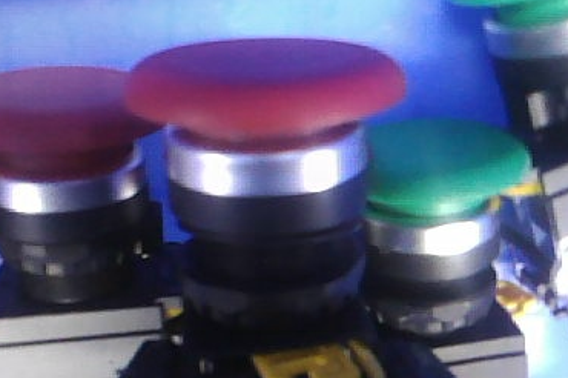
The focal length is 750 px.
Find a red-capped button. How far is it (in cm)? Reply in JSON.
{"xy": [237, 91], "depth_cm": 9.3}
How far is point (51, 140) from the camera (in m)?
0.119
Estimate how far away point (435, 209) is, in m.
0.131
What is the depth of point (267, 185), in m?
0.096
